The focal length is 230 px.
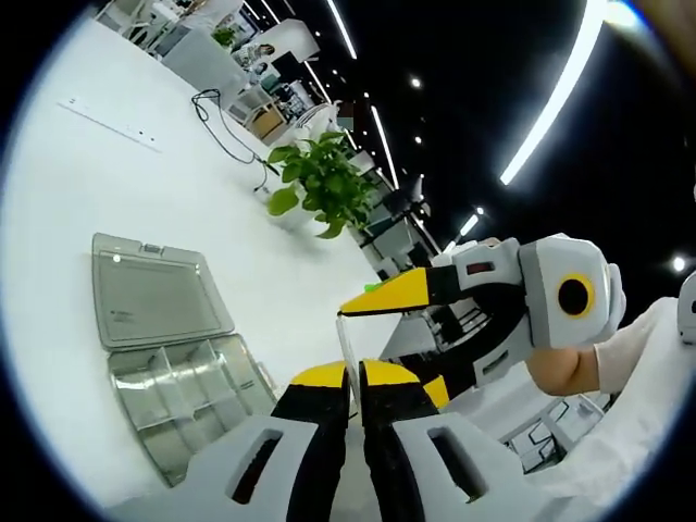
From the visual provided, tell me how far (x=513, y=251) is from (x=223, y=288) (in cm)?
35.4

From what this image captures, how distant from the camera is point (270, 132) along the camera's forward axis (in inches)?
149.83

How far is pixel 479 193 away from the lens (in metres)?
3.70

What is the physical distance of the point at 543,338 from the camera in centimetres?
11.1

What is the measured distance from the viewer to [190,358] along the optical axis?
0.18 metres

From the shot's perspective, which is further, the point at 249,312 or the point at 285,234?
the point at 285,234

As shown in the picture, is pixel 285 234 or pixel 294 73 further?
pixel 294 73

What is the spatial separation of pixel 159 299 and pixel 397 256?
569.3cm

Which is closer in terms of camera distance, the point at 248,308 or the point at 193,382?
the point at 193,382

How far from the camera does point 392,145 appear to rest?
5034 mm

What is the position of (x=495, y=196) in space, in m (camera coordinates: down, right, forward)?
(-1.105, 2.486, 3.342)

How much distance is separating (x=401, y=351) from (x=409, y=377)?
1.10 metres

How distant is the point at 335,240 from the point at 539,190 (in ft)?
9.97

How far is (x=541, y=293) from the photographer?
11.2 centimetres

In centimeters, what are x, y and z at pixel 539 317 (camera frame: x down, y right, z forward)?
(3.9, 12.7, 11.4)

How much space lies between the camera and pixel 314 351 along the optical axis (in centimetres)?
41.7

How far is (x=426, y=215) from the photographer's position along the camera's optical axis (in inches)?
224.70

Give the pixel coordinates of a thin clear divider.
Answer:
(345, 346)
